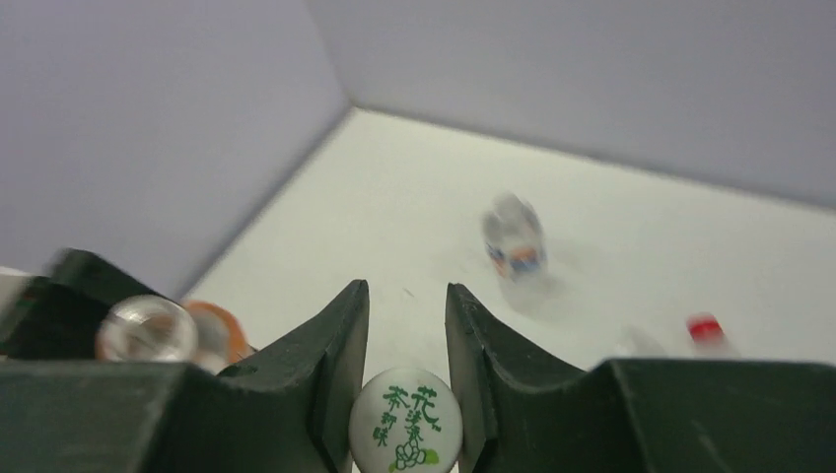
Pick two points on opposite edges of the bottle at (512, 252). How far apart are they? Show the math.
Real span ≈ 6.4 cm
Endpoints: (491, 258), (543, 245)
Span in the image = √((543 − 491)² + (258 − 245)²) = 54 px
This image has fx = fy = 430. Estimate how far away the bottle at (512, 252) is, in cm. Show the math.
Depth = focal length × real span ÷ span in the image = 430 × 6.4 ÷ 54 = 51.0 cm
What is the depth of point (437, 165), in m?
0.842
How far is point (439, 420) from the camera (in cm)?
10.6
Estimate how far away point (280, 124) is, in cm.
86.4
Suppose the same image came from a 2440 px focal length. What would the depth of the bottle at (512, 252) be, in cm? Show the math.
Depth = focal length × real span ÷ span in the image = 2440 × 6.4 ÷ 54 = 289.2 cm
